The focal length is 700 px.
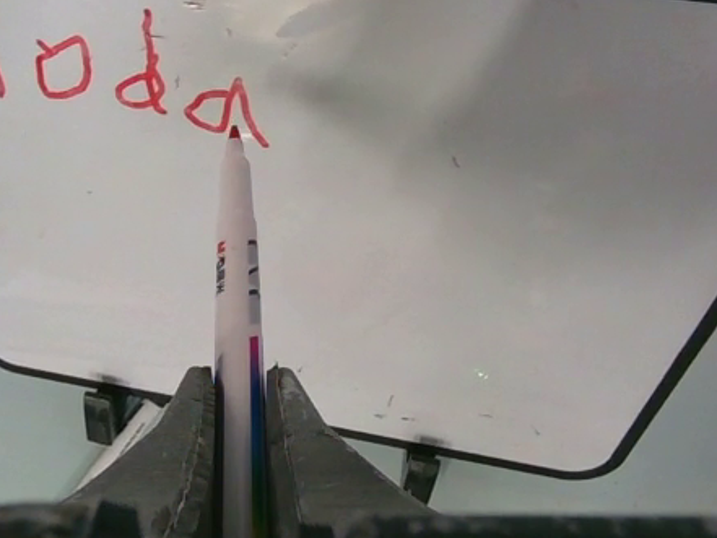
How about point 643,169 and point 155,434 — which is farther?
point 643,169

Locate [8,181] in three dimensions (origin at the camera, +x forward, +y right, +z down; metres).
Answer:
(0.246, -0.130, -0.033)

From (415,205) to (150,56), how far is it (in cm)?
9.7

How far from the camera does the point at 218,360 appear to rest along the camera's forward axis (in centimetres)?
13.4

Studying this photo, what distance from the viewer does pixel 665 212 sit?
229mm

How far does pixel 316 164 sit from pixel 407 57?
0.045 m

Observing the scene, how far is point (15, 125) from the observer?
0.230 meters

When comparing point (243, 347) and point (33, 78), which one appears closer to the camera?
point (243, 347)

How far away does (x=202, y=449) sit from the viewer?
9.5 centimetres

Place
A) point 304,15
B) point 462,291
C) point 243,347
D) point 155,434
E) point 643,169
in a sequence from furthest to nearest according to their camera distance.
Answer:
point 462,291
point 643,169
point 304,15
point 243,347
point 155,434

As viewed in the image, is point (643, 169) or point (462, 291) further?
point (462, 291)

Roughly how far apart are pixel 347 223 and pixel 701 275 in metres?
0.114

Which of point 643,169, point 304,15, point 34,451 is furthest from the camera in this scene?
point 34,451

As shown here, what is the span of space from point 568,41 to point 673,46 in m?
0.026

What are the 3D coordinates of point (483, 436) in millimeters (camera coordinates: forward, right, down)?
(305, 52, 71)

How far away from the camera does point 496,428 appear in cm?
30.1

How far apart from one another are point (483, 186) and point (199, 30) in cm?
9.9

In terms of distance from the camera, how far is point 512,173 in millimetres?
225

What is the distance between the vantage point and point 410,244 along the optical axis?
0.248 m

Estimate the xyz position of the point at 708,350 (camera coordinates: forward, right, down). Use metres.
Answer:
(0.353, 0.161, 0.039)

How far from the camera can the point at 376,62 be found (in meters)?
0.206

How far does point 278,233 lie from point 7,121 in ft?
0.337

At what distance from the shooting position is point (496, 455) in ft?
1.024
